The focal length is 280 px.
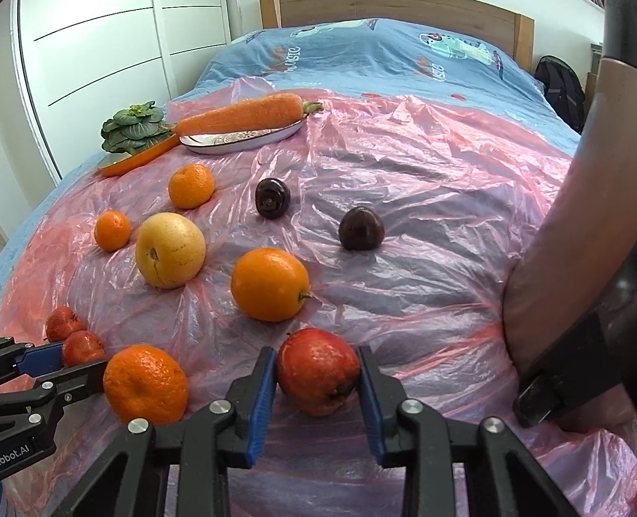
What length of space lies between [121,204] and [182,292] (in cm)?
17.4

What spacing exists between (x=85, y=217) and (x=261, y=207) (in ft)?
0.74

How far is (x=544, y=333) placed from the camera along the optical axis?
0.10 metres

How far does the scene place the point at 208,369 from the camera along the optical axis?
4.99 inches

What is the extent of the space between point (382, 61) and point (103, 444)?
107.4 cm

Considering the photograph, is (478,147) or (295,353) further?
(478,147)

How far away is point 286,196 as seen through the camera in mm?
196

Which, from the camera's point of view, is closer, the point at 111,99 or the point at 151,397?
the point at 151,397

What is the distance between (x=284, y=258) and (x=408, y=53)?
3.351 ft

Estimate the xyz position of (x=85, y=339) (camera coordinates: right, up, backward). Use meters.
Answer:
(-0.140, -0.045, -0.119)

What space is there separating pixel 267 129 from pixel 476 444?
38.0 centimetres

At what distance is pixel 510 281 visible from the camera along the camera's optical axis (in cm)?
15.1

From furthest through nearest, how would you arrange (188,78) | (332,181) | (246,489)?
(188,78)
(332,181)
(246,489)

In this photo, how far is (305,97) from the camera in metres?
0.41

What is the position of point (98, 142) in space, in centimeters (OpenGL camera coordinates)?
(-84.7, 47.9, -76.4)

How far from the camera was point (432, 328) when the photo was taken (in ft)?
0.43

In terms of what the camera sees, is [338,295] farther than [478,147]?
No

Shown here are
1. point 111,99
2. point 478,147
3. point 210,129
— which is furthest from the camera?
point 111,99

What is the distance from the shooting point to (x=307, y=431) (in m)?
0.10

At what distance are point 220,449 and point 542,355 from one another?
0.450 ft

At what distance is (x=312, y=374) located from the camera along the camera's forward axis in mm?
95

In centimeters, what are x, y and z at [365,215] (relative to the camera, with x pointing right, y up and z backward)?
(2.8, 2.6, -16.5)

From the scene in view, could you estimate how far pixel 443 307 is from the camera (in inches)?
5.50
